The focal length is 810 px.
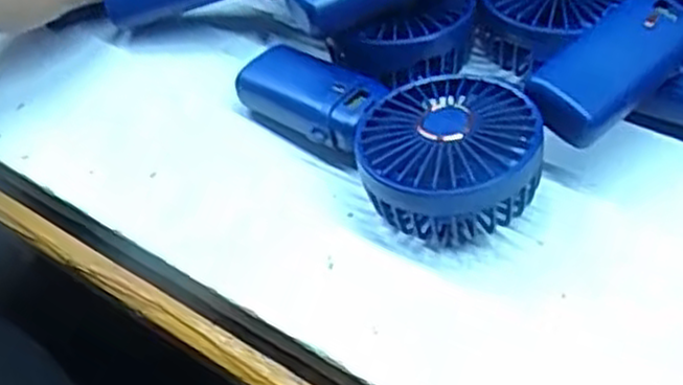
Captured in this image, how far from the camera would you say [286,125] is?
0.44 meters

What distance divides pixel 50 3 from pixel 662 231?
382 millimetres

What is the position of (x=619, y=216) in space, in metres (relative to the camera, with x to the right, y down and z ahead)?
(0.133, 0.011, 0.386)

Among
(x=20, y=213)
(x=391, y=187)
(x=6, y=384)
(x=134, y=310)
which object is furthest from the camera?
(x=6, y=384)

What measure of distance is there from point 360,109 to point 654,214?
0.498 feet

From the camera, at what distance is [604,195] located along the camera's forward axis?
15.62 inches

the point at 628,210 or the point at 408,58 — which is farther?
the point at 408,58

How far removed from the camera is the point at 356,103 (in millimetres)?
420

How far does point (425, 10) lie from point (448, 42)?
0.071 feet

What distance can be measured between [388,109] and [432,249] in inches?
2.86

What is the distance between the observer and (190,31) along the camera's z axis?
53.7 cm

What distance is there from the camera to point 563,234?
1.256 feet

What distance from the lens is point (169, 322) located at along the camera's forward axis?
1.347 feet

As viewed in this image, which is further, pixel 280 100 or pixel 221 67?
pixel 221 67

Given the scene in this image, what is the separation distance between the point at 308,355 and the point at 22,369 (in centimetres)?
27.2

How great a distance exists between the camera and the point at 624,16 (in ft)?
1.33

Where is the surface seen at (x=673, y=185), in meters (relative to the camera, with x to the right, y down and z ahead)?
(0.161, -0.003, 0.392)

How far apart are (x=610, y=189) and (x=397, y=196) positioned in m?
0.11

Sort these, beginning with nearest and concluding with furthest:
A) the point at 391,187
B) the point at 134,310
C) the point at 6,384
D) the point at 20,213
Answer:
the point at 391,187, the point at 134,310, the point at 20,213, the point at 6,384

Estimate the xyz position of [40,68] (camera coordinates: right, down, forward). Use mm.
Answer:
(-201, -83, 540)

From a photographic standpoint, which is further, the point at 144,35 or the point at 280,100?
the point at 144,35

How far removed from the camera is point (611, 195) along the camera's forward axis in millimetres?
396

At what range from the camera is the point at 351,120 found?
0.42 meters
